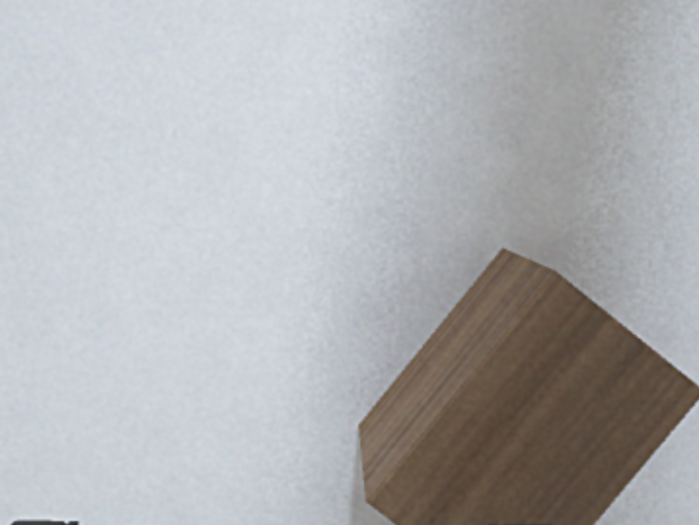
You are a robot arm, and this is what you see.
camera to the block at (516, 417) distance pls 0.15 m
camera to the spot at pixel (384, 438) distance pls 0.17 m
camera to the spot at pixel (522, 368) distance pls 0.15 m
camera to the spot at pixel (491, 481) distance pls 0.15 m
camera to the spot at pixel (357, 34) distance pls 0.19 m
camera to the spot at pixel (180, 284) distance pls 0.20 m
